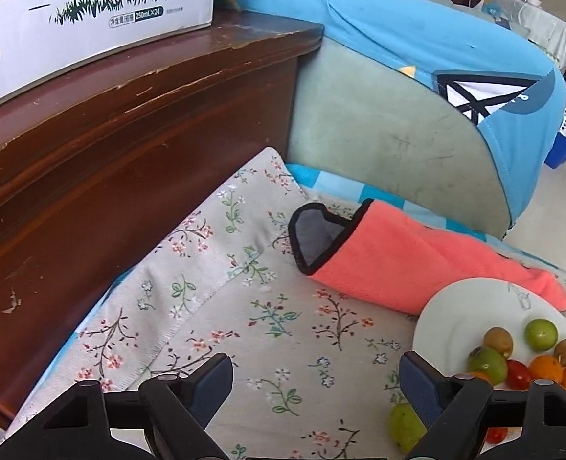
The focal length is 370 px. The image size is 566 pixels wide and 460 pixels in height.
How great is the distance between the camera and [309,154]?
489mm

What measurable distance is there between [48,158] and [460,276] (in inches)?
13.23

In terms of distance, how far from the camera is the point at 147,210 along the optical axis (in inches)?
10.84

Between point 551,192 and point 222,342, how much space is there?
1.52m

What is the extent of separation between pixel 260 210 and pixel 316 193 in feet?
0.29

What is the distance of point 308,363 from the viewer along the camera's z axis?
0.25 meters

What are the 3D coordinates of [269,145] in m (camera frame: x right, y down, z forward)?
(-0.017, -0.101, 0.428)

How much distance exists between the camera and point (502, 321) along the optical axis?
286mm

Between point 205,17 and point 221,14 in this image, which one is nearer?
point 205,17

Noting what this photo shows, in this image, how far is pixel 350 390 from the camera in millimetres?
239

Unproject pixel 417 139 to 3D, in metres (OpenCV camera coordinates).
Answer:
(0.155, -0.110, 0.403)

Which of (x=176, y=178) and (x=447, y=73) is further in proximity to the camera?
(x=447, y=73)

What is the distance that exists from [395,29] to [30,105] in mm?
350

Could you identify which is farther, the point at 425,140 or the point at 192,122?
the point at 425,140

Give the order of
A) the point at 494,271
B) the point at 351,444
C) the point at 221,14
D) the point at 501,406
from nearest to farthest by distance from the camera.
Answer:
the point at 501,406
the point at 351,444
the point at 494,271
the point at 221,14

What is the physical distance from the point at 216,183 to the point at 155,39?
0.15 meters

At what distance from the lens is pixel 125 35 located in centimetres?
23.3

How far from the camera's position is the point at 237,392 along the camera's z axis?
0.762ft

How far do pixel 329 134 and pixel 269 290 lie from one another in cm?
24.3

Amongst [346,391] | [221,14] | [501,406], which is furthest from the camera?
[221,14]

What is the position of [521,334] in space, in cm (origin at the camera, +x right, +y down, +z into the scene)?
(21.9, 9.3, 27.5)

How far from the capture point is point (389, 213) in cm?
35.2

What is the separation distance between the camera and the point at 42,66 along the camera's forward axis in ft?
0.60
